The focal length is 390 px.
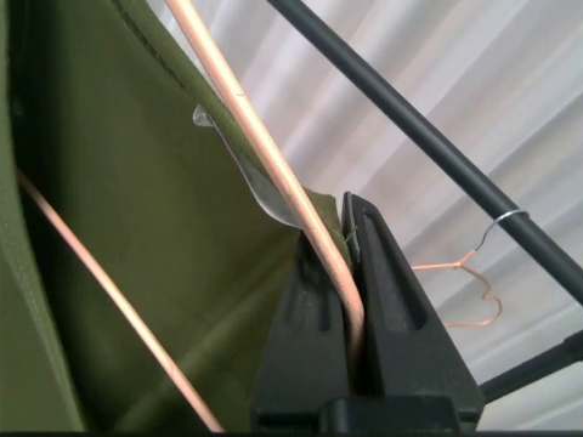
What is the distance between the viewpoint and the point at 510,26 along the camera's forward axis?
83.3cm

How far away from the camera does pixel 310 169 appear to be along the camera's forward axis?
47.86 inches

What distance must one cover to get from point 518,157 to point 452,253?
0.984ft

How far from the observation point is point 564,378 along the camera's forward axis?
996 millimetres

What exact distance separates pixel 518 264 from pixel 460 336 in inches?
11.08

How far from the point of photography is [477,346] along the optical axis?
3.635 feet

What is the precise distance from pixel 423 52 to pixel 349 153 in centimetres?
32.5

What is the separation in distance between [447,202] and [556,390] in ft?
1.923

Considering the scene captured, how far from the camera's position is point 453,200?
39.91 inches

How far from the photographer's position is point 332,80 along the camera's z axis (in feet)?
3.578

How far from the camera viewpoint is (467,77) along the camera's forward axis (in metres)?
0.910

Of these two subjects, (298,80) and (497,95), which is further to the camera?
(298,80)

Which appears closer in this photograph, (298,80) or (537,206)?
(537,206)

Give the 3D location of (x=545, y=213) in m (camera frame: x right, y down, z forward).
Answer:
(0.605, -0.013, 0.912)

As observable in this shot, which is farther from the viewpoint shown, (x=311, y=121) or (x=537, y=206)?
(x=311, y=121)

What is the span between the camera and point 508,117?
89.1 centimetres

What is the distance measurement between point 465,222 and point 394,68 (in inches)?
17.34

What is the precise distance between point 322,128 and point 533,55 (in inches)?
21.59

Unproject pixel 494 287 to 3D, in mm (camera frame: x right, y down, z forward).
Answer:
(545, 184, 1035)

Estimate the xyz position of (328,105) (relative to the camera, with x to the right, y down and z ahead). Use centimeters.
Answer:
(10.6, -32.3, 112.0)

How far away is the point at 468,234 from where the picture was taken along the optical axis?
3.366 ft
